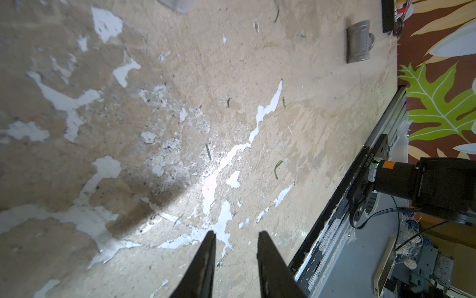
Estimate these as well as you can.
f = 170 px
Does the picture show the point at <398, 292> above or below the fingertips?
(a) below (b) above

a

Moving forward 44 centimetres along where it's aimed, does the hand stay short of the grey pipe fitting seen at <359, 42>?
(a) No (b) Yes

a

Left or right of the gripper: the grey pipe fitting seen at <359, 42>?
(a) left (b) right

b

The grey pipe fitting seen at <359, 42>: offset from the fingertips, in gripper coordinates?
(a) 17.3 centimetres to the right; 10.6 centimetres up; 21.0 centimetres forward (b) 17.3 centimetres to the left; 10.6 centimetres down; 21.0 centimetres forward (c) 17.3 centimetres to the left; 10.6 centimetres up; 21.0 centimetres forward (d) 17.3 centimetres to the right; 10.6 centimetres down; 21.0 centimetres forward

a

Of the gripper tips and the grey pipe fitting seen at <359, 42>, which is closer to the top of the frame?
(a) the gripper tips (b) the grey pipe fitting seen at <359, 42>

b

